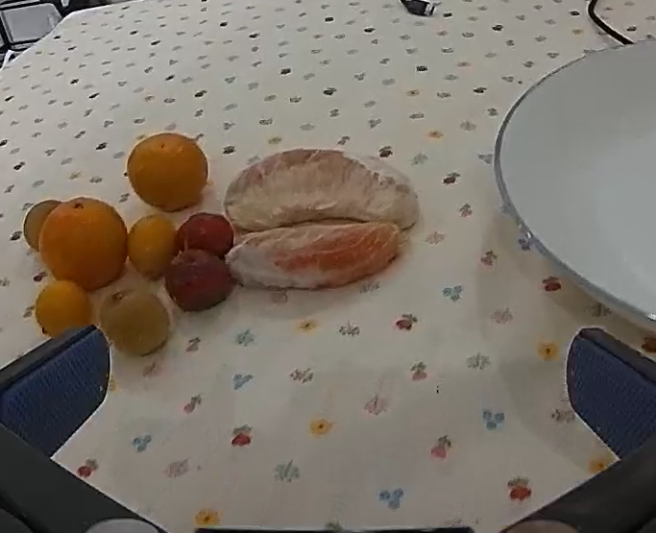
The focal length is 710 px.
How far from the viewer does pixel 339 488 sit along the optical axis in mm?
216

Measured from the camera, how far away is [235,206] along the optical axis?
1.079ft

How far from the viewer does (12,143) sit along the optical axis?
44.6cm

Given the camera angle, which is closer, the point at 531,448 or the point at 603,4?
the point at 531,448

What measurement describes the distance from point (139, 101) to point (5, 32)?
2.065m

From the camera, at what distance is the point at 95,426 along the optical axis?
25.1cm

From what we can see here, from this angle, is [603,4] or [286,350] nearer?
[286,350]

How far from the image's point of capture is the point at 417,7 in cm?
48.7

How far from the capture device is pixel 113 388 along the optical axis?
264 millimetres

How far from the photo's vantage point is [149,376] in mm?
267

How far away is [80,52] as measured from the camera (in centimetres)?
56.3

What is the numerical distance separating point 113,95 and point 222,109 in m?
0.100

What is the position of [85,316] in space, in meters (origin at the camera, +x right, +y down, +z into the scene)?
(-0.099, 0.022, 0.284)

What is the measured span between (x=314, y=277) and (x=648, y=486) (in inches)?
8.56

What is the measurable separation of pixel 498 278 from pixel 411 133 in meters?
0.117

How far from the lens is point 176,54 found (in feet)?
1.679

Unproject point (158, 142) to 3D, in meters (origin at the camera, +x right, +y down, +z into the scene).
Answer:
(-0.082, -0.059, 0.338)

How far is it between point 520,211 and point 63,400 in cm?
17.3

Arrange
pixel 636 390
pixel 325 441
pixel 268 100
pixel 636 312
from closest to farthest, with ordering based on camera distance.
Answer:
1. pixel 636 390
2. pixel 636 312
3. pixel 325 441
4. pixel 268 100

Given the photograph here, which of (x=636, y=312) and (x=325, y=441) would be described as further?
(x=325, y=441)

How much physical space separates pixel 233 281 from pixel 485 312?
4.14 inches

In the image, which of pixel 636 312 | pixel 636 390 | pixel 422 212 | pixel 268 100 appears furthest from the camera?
pixel 268 100

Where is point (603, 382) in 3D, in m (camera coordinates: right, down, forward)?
(0.047, 0.021, 0.116)
